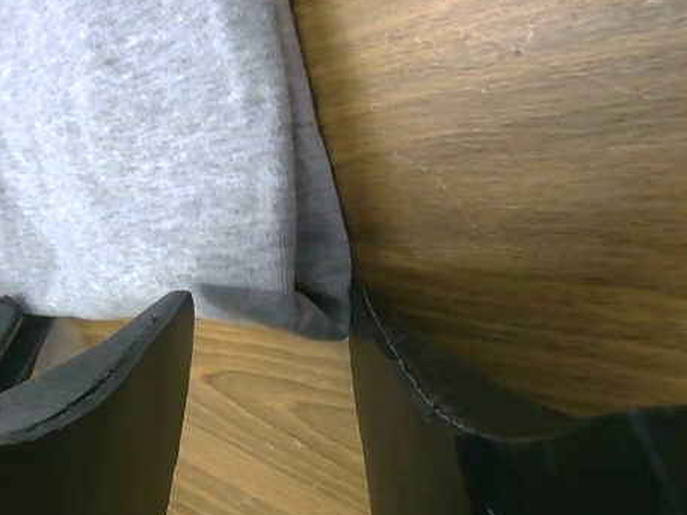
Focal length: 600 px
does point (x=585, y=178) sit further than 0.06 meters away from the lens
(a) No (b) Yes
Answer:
b
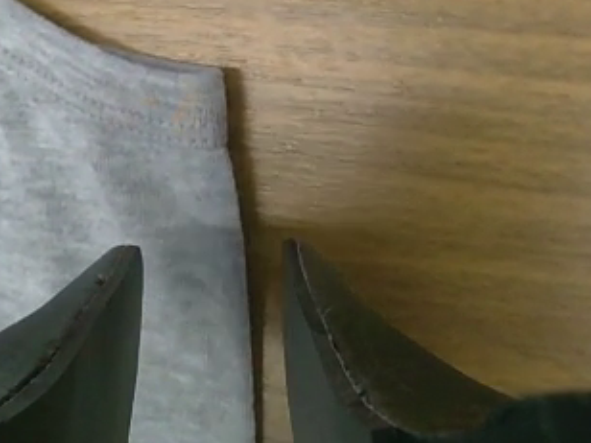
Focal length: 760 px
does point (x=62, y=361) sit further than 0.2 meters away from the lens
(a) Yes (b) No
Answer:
b
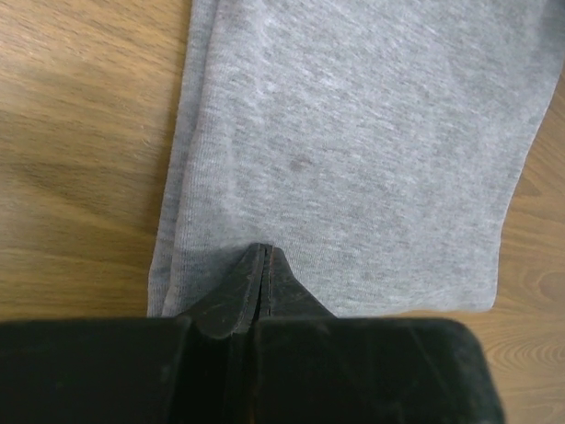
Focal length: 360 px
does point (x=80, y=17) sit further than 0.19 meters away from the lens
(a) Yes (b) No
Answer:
b
